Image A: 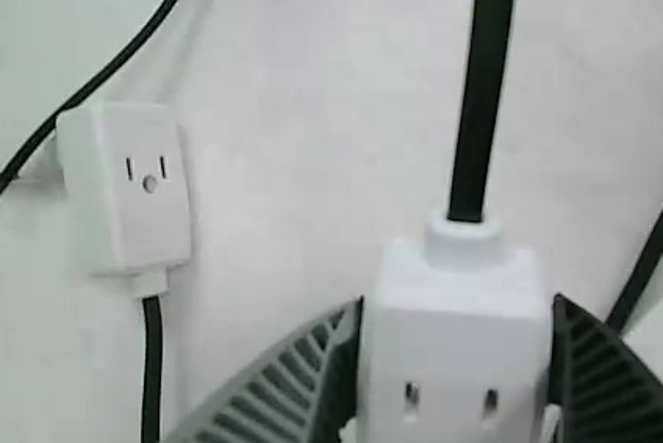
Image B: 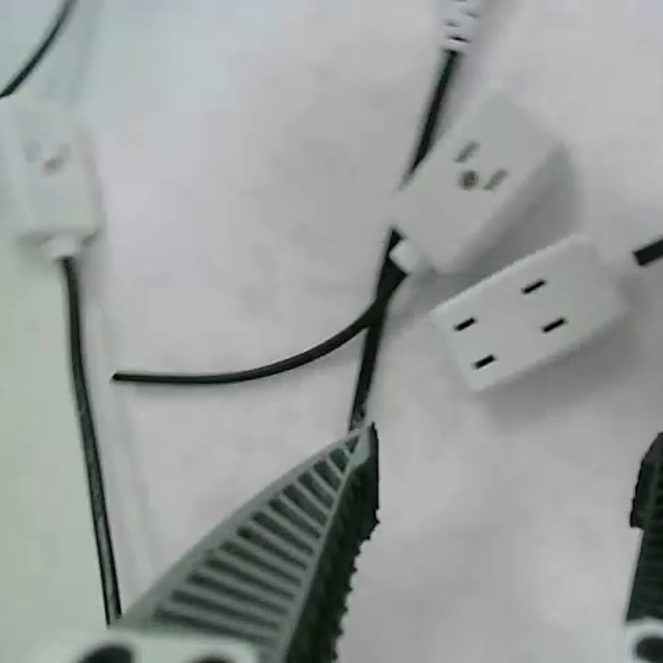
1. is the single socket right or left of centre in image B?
right
